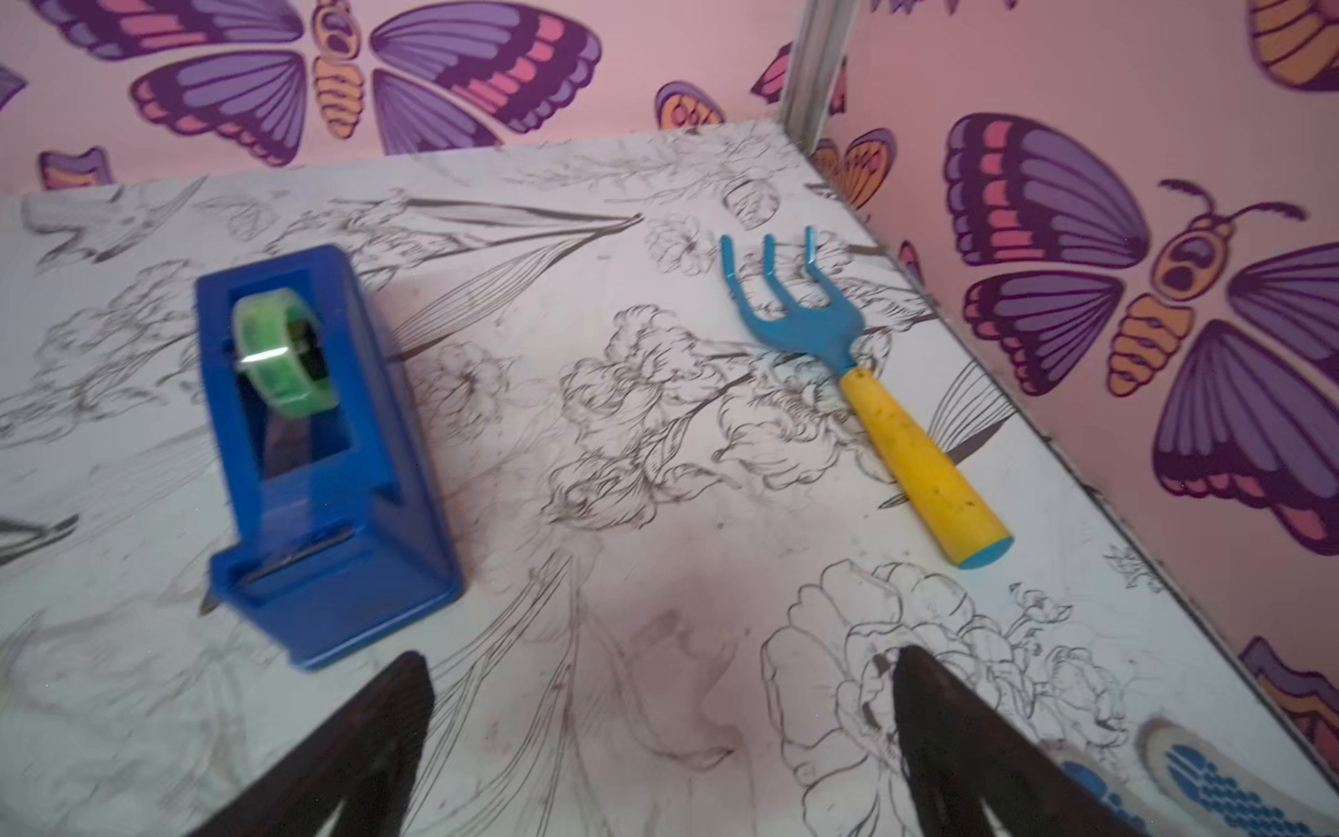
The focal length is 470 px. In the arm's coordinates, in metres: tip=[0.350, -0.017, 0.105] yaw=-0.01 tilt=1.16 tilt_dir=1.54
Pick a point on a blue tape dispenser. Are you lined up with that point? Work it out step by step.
Blue tape dispenser: at (341, 562)
Going straight down, the gripper lands at: (651, 746)
Offset right in the picture ~ -0.099 m
Offset up in the picture ~ 0.038 m
Picture right, in the arm's axes = (cos(yaw), sin(yaw)) = (cos(-0.01), sin(-0.01)) = (1.000, -0.010)
Picture up, in the arm's axes = (-sin(yaw), cos(yaw)) = (0.010, 1.000)
Move = offset right * picture right + offset up * picture up = -0.099 * (1.000, -0.010) + 0.038 * (0.010, 1.000) = (-0.099, 0.039) m
New position = tip + move = (0.350, -0.017) + (-0.099, 0.039) = (0.251, 0.022) m
Distance to move = sqrt((-0.099)**2 + 0.039**2) = 0.106 m
Lined up (within 0.02 m)? 0.106 >= 0.02, so no
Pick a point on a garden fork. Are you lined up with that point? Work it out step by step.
Garden fork: at (820, 333)
Going straight down, the gripper lands at: (651, 746)
Offset right in the picture ~ 0.095 m
Offset up in the picture ~ 0.188 m
Picture right, in the arm's axes = (cos(yaw), sin(yaw)) = (cos(-0.01), sin(-0.01)) = (1.000, -0.010)
Picture up, in the arm's axes = (-sin(yaw), cos(yaw)) = (0.010, 1.000)
Move = offset right * picture right + offset up * picture up = 0.095 * (1.000, -0.010) + 0.188 * (0.010, 1.000) = (0.097, 0.187) m
New position = tip + move = (0.350, -0.017) + (0.097, 0.187) = (0.447, 0.170) m
Distance to move = sqrt(0.097**2 + 0.187**2) = 0.211 m
Lined up (within 0.02 m)? 0.211 >= 0.02, so no
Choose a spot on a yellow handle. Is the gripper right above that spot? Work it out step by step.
Yellow handle: at (959, 518)
Going straight down, the gripper lands at: (651, 746)
Offset right in the picture ~ 0.129 m
Offset up in the picture ~ 0.074 m
Picture right, in the arm's axes = (cos(yaw), sin(yaw)) = (cos(-0.01), sin(-0.01)) = (1.000, -0.010)
Picture up, in the arm's axes = (-sin(yaw), cos(yaw)) = (0.010, 1.000)
Move = offset right * picture right + offset up * picture up = 0.129 * (1.000, -0.010) + 0.074 * (0.010, 1.000) = (0.130, 0.073) m
New position = tip + move = (0.350, -0.017) + (0.130, 0.073) = (0.480, 0.056) m
Distance to move = sqrt(0.130**2 + 0.073**2) = 0.149 m
Lined up (within 0.02 m)? 0.149 >= 0.02, so no
